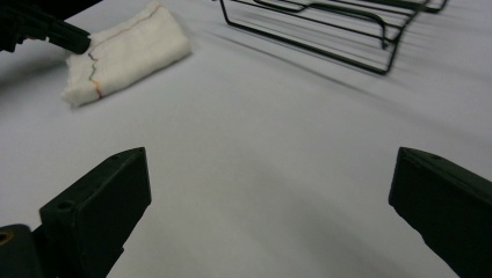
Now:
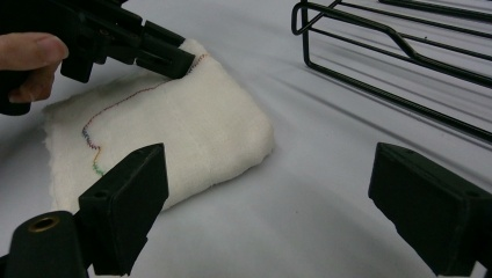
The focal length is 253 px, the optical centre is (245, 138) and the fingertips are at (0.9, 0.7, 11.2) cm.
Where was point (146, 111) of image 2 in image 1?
[125, 42]
